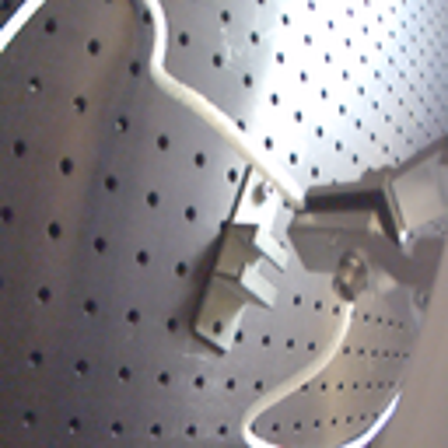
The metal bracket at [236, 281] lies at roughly 7.9 inches from the camera.
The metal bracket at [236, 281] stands 1.1 inches high.
